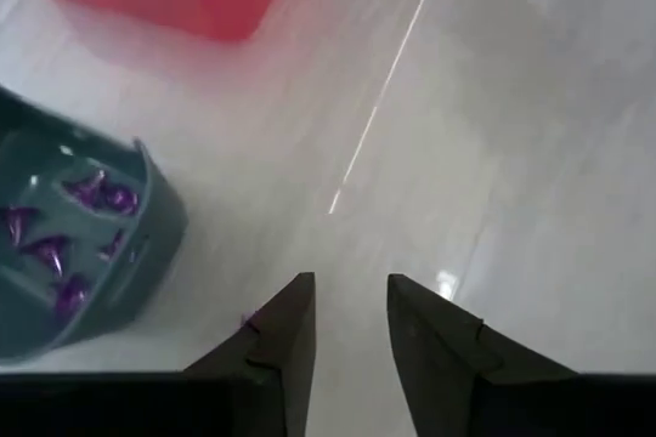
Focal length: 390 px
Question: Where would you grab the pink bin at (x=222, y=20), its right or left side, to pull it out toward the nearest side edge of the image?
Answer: left

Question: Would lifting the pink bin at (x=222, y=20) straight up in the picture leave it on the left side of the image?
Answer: yes

